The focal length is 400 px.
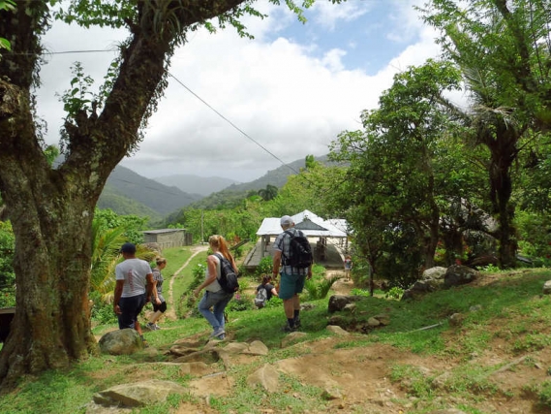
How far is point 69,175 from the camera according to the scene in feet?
15.2

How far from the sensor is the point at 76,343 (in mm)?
4643

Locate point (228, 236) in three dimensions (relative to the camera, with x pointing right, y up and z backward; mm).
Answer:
(-4570, -2810, -39116)

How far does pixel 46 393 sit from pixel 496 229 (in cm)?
987

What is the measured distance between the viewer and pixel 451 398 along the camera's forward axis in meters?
3.18

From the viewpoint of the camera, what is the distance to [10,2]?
4.04 meters

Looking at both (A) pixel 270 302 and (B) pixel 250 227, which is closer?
(A) pixel 270 302

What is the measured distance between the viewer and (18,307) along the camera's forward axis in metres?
4.46

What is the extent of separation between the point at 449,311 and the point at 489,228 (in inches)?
290

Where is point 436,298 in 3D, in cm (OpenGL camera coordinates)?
(243, -138, -605)

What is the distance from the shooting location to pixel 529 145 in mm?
9680

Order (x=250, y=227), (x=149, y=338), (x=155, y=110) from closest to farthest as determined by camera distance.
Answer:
(x=155, y=110) → (x=149, y=338) → (x=250, y=227)

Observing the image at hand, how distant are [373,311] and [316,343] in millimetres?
1619

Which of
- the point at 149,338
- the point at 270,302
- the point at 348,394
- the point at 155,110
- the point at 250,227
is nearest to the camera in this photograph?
the point at 348,394

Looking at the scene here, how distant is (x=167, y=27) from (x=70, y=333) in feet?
12.6

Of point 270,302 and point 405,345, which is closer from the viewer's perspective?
point 405,345

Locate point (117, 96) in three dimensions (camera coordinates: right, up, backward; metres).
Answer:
(-1.91, 1.34, -4.94)

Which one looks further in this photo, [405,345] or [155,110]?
[155,110]

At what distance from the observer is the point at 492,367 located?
11.5ft

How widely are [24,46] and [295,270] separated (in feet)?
13.8

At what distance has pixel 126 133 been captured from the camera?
16.3 feet

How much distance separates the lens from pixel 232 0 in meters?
5.55

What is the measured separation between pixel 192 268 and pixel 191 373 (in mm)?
23078
